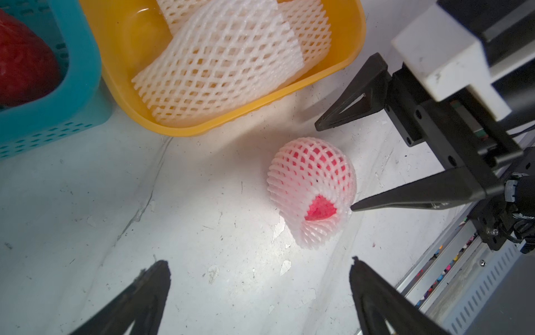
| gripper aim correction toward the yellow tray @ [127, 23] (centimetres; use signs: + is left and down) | (13.9, -12.2) |
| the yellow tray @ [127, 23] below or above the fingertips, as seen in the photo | above |
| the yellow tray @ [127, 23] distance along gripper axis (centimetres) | 17.0 |
